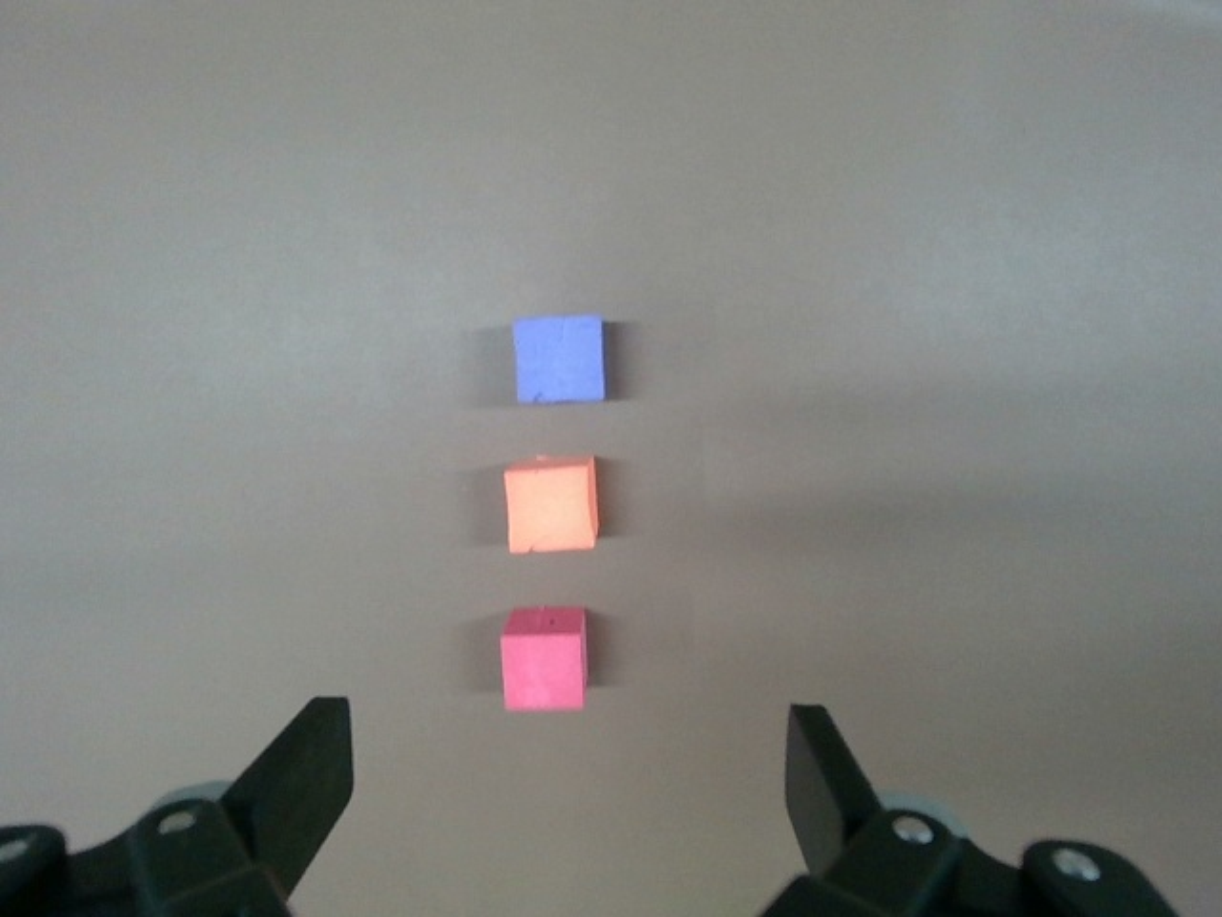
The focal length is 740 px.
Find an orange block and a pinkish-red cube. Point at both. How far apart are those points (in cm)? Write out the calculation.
Orange block: pixel (550, 505), depth ≈ 53.0 cm
Pinkish-red cube: pixel (545, 660), depth ≈ 54.8 cm
Offset across the image ≈ 11.6 cm
Depth offset = 54.8 - 53.0 = 1.8 cm
Total distance = √(offset across the image² + depth offset²) = √(11.6² + 1.8²) = 11.7 cm
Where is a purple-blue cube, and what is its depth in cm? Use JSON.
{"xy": [558, 362], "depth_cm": 51.5}
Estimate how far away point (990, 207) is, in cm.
55.6
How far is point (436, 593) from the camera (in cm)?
60.1
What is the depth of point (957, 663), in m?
0.610
